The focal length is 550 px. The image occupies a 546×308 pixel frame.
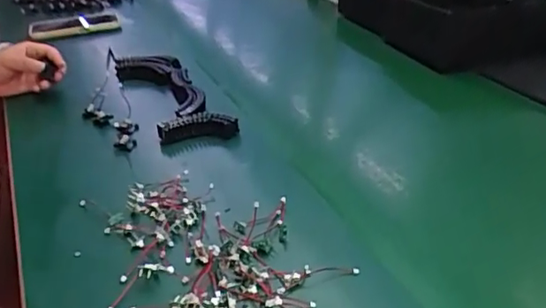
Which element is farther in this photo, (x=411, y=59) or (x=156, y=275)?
(x=411, y=59)

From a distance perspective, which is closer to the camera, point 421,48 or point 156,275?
point 156,275

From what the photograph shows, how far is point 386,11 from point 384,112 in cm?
26.5

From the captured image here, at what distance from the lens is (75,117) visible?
0.79 m

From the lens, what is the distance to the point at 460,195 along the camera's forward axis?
1.24 metres

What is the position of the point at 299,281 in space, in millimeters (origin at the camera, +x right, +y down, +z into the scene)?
(23, 110, 476)

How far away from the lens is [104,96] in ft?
2.60

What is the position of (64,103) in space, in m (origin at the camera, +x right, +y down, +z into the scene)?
(-0.306, -0.074, 0.812)

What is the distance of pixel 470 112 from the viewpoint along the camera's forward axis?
115.2cm

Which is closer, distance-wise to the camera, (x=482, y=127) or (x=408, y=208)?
(x=482, y=127)

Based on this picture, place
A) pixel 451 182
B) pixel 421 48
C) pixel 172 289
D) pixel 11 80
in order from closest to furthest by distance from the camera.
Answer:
pixel 172 289 → pixel 11 80 → pixel 421 48 → pixel 451 182

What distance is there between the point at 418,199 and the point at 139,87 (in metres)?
0.73

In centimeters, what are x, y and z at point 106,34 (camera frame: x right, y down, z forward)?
(-33.8, -24.3, 112.6)

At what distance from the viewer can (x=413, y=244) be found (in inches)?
52.68

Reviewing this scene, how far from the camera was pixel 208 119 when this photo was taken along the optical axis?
725mm

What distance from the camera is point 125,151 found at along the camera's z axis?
0.70 meters

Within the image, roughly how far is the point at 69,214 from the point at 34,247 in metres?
0.05

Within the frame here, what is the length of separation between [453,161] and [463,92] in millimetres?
178

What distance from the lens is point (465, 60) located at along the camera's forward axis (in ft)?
3.56

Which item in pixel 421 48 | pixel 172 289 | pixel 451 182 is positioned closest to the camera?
pixel 172 289

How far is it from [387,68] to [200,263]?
2.860 ft

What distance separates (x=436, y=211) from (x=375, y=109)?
0.915 ft

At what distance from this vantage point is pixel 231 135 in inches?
27.99
